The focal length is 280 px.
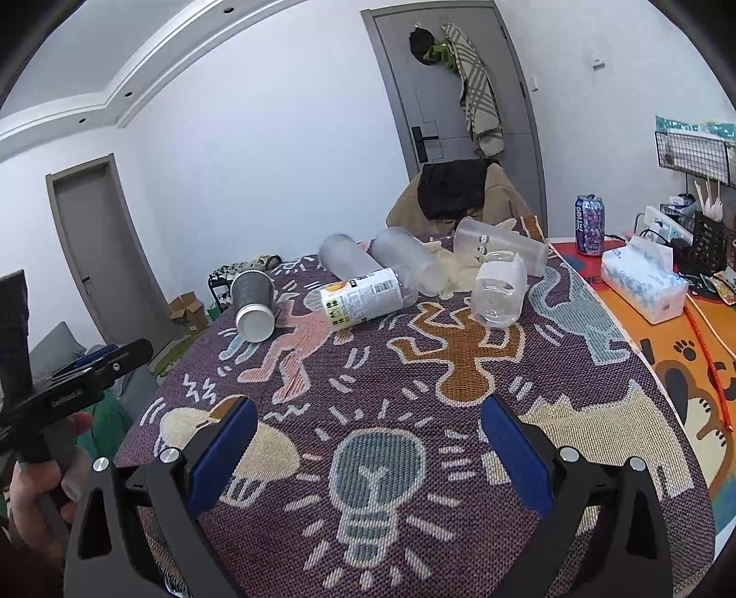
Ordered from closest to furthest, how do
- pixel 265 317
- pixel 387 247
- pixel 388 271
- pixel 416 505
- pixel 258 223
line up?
1. pixel 416 505
2. pixel 388 271
3. pixel 265 317
4. pixel 387 247
5. pixel 258 223

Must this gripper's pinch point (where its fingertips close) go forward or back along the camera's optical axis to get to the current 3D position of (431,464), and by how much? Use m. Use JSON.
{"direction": "forward", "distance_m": 0.068}

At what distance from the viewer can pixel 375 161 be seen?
1.58 metres

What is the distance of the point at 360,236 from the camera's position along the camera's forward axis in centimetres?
186.2

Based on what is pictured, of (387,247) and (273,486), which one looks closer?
(273,486)

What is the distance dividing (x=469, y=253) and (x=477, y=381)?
262mm

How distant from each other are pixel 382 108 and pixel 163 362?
270.0 cm

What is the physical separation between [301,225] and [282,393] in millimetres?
1762

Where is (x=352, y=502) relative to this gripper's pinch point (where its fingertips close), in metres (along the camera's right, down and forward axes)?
(-0.013, 0.108, 0.054)

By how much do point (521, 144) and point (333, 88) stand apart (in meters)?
1.23

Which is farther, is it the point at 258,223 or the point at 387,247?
the point at 258,223

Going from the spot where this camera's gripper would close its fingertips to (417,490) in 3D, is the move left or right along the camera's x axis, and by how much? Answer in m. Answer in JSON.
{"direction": "right", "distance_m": 0.036}

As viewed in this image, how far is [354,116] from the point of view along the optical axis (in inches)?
56.62

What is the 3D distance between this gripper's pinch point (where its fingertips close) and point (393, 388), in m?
0.16

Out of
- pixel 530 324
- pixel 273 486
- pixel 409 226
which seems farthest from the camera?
pixel 409 226

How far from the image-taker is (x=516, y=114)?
1.24 meters

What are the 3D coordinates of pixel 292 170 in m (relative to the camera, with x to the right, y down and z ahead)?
(-0.509, -0.970, 1.677)

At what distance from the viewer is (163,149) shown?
1.61 meters

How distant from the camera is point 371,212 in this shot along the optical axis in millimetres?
1769

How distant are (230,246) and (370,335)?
207.6 cm

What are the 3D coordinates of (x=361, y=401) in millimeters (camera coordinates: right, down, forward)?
(-7, 88, 278)

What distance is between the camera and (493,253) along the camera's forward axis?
13.91 inches

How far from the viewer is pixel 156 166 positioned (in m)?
1.69

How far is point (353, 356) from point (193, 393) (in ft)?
0.81

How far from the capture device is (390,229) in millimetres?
498

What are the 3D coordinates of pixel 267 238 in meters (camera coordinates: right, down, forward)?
(-0.752, -0.568, 1.959)

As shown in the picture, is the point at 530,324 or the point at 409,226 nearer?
the point at 530,324
